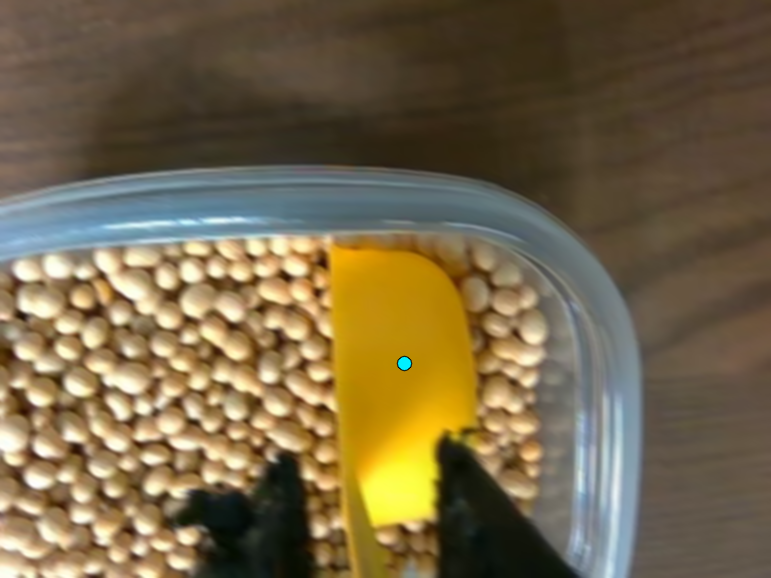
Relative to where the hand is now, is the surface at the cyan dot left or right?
right
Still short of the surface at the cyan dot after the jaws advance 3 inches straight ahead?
no
